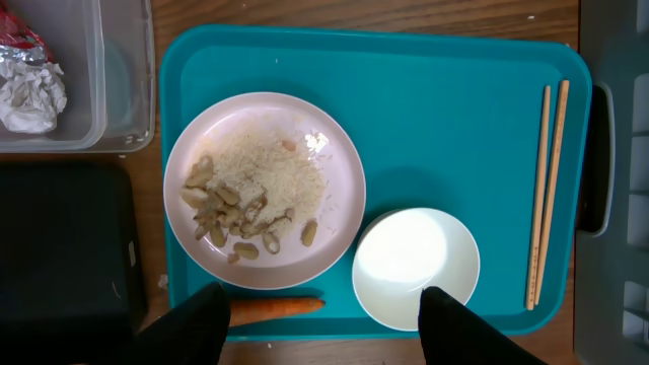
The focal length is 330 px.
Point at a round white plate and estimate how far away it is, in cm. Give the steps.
Pixel: (269, 110)
Endpoints: (193, 120), (335, 261)
Size in pixels = √((335 − 193)² + (261 − 120)²) = 200 px
True size ≈ 18.6 cm
Depth = focal length × true size / size in pixels = 330 × 18.6 / 200 = 30.7 cm
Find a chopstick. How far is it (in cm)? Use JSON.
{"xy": [560, 122], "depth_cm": 33.3}
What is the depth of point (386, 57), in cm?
31.7
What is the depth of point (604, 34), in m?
0.305
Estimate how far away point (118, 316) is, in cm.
33.3
